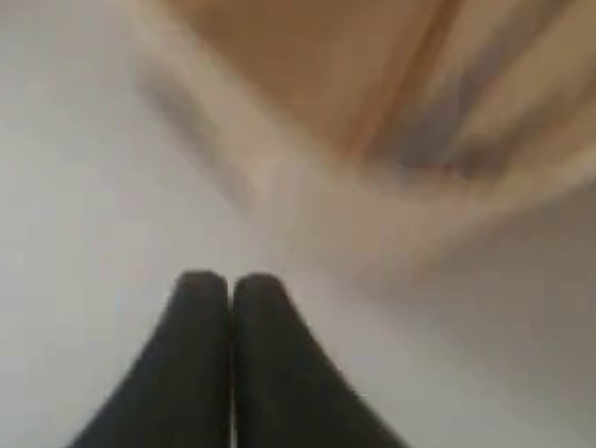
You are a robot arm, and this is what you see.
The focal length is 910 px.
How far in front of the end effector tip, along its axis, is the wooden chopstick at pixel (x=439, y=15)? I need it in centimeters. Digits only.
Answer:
29.1
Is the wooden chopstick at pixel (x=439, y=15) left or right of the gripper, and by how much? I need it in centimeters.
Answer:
right: 9.6
